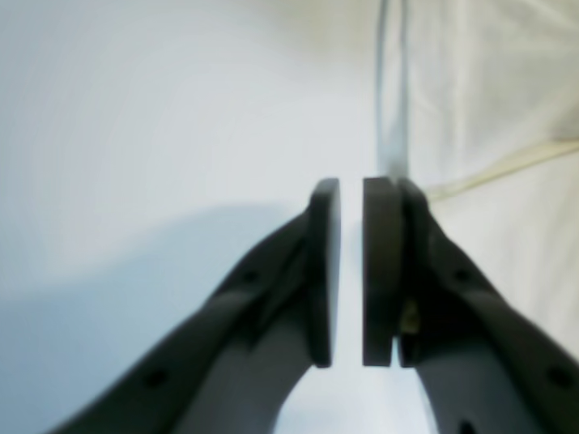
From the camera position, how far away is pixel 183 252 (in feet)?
0.564

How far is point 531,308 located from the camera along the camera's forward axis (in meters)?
0.148

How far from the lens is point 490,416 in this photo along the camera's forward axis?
65 mm

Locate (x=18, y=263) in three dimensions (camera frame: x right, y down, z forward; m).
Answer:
(-0.103, 0.018, 0.188)

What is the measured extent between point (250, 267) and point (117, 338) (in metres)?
0.120

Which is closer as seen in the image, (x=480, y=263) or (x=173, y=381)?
(x=173, y=381)

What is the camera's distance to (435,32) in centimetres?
13.6

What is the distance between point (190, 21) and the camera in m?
0.153

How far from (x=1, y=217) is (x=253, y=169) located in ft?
0.327

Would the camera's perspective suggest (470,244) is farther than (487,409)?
Yes

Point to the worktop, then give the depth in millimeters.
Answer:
[39,141], 174 millimeters

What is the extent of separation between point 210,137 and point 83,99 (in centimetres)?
4.6

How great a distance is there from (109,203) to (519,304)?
15.4 cm

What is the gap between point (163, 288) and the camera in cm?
17.7

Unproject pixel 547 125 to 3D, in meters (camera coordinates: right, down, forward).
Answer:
(0.084, -0.030, 0.134)

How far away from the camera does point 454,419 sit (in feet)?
0.267

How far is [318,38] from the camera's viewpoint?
14.5 cm

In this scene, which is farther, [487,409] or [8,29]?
[8,29]
